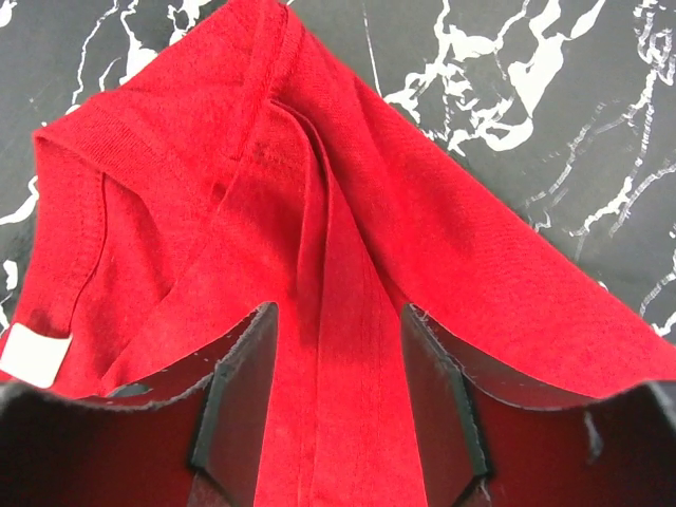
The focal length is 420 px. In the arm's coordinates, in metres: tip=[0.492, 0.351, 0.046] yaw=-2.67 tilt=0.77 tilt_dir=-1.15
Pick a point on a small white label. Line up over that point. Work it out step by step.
Small white label: pixel (34, 356)
Going straight down, the gripper lands at: (336, 306)
Gap right in the picture ≈ -0.123 m
Gap up in the picture ≈ -0.021 m
Picture right, in the arm's axes = (cos(yaw), sin(yaw)) = (cos(-2.67), sin(-2.67)) = (-0.891, -0.454)
Picture up, in the arm's axes = (-sin(yaw), cos(yaw)) = (0.454, -0.891)
Move = gap right × picture right + gap up × picture up = -0.123 × (-0.891, -0.454) + (-0.021) × (0.454, -0.891) = (0.100, 0.075) m
Target = tip + move = (0.492, 0.351) + (0.100, 0.075) = (0.592, 0.426) m
Distance to move = √(0.100² + 0.075²) = 0.125 m
Lined up already (within 0.02 m)? 0.125 ≥ 0.02, so no
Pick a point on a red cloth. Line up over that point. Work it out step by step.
Red cloth: pixel (243, 176)
Going straight down, the gripper lands at: (336, 306)
Gap right in the picture ≈ -0.034 m
Gap up in the picture ≈ 0.050 m
Picture right, in the arm's axes = (cos(yaw), sin(yaw)) = (cos(-2.67), sin(-2.67)) = (-0.891, -0.454)
Picture up, in the arm's axes = (-sin(yaw), cos(yaw)) = (0.454, -0.891)
Move = gap right × picture right + gap up × picture up = -0.034 × (-0.891, -0.454) + 0.050 × (0.454, -0.891) = (0.053, -0.029) m
Target = tip + move = (0.492, 0.351) + (0.053, -0.029) = (0.545, 0.322) m
Distance to move = √(0.053² + (-0.029)²) = 0.060 m
Lined up already (within 0.02 m)? 0.060 ≥ 0.02, so no
